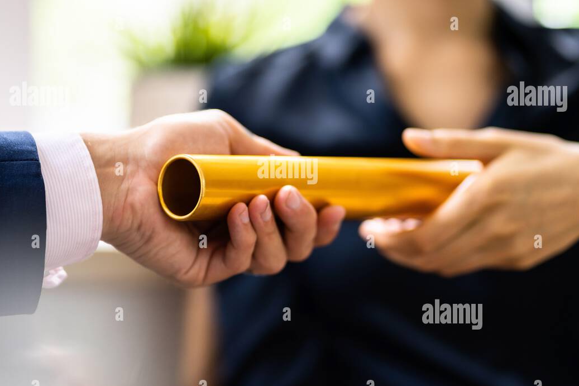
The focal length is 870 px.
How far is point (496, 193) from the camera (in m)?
0.637
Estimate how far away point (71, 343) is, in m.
0.806
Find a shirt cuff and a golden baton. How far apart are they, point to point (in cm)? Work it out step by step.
Shirt cuff: at (67, 203), depth: about 54.3 cm
Golden baton: at (311, 179), depth: about 53.9 cm
Difference in the image plane: about 15.2 cm
Depth difference = 54.3 - 53.9 = 0.4 cm
Total distance = sqrt(difference in the image plane^2 + depth difference^2) = sqrt(15.2^2 + 0.4^2) = 15.2 cm
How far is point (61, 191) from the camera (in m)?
0.540
